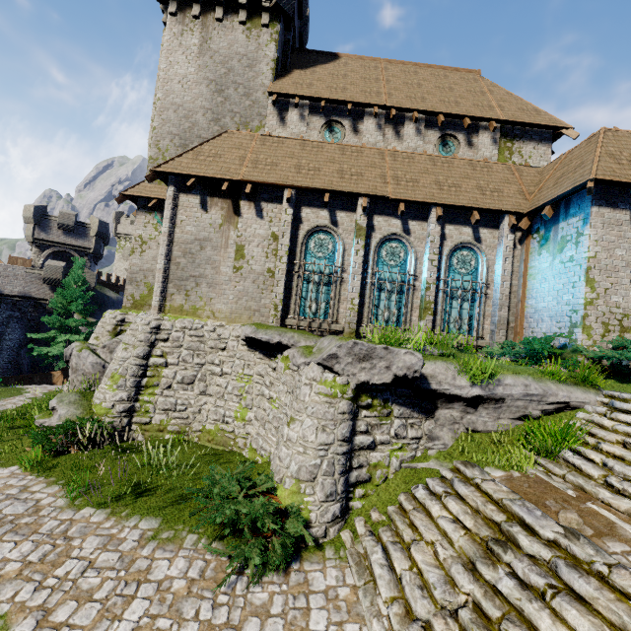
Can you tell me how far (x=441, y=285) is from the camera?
13.0 metres

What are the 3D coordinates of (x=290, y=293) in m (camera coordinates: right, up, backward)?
(-1.03, 0.91, -12.92)

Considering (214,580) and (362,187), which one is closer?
(214,580)

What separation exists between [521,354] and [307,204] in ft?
32.6

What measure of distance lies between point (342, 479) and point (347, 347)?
2.93 metres

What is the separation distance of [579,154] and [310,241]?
10.9 metres

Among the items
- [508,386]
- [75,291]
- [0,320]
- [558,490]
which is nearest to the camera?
[558,490]

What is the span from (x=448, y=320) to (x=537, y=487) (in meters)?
7.71

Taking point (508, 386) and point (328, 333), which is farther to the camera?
point (328, 333)

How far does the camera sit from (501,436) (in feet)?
25.8

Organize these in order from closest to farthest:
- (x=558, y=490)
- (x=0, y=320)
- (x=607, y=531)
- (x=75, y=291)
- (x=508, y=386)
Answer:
(x=607, y=531) < (x=558, y=490) < (x=508, y=386) < (x=75, y=291) < (x=0, y=320)

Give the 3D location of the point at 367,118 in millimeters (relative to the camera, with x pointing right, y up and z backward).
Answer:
(2656, 10092, -16188)

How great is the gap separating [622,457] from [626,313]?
6.25 metres

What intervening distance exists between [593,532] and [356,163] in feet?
45.1

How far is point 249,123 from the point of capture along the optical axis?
16.2 meters

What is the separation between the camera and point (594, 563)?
4219 mm

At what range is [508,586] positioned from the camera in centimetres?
440

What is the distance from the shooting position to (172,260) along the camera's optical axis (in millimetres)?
12875

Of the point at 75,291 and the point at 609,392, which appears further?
the point at 75,291

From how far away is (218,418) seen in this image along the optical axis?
1129 centimetres

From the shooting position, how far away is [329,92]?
16.3 m

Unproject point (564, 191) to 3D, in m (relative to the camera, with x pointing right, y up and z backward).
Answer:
(8.44, 4.19, -10.70)

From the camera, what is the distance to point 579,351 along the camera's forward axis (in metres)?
10.1
